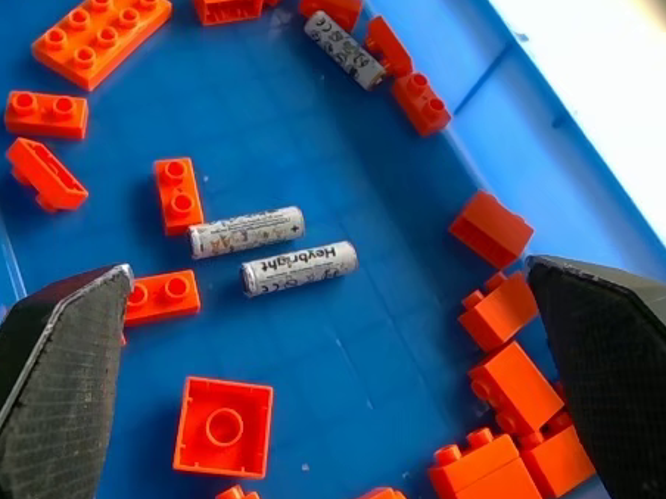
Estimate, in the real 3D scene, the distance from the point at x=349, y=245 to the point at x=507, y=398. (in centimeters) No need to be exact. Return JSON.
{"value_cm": 8}
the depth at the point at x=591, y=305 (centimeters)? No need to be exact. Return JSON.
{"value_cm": 8}
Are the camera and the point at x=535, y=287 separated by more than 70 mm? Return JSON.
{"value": true}
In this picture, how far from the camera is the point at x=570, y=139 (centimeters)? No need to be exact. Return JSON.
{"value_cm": 24}
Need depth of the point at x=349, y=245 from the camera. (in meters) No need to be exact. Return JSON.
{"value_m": 0.23}
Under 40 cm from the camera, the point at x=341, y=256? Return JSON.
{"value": true}
